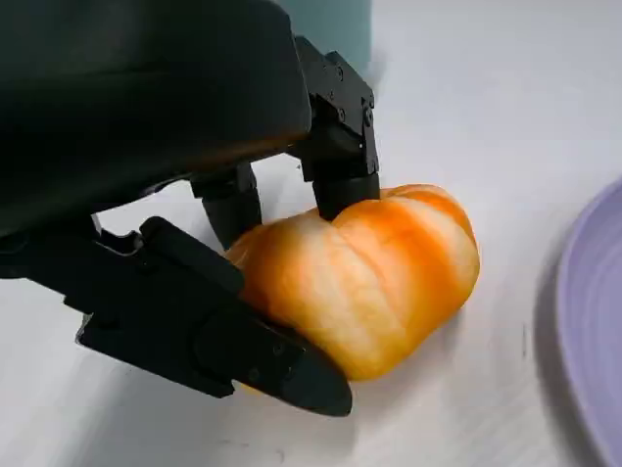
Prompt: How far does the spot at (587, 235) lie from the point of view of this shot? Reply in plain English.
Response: The spot at (587, 235) lies at roughly 16.1 cm from the camera.

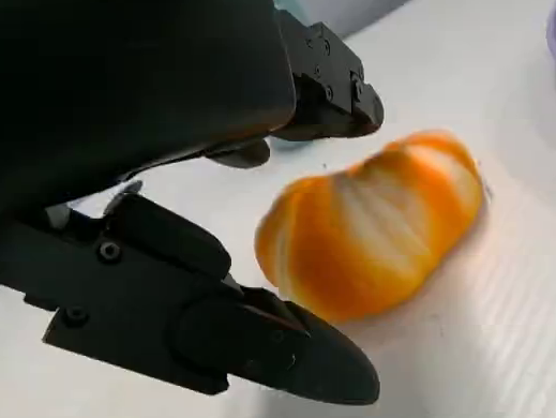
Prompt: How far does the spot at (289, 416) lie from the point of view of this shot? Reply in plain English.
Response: The spot at (289, 416) lies at roughly 16.5 cm from the camera.

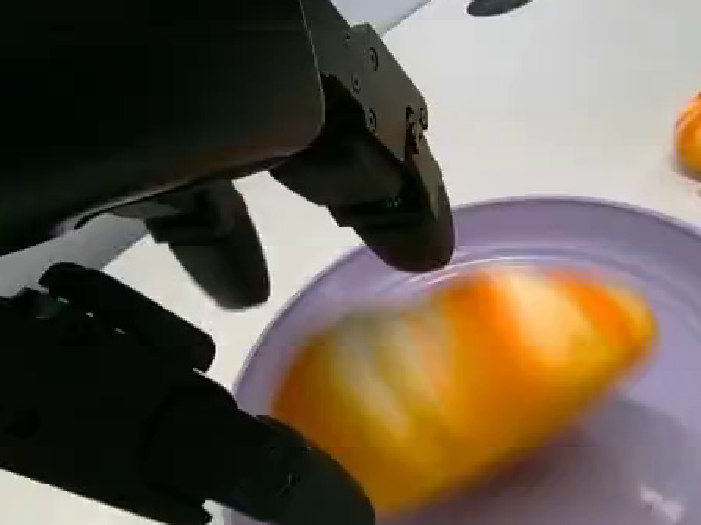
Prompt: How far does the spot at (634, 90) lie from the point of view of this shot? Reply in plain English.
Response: The spot at (634, 90) lies at roughly 35.2 cm from the camera.

